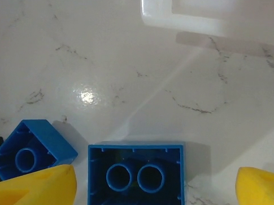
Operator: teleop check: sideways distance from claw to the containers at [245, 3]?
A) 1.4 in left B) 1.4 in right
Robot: B
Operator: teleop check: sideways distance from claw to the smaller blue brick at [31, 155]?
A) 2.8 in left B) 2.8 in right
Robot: A
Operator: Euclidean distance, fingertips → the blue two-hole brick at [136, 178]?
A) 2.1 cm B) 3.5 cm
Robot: A
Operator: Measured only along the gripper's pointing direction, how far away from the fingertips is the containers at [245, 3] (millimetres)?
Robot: 26 mm
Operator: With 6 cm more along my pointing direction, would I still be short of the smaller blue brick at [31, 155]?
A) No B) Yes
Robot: A
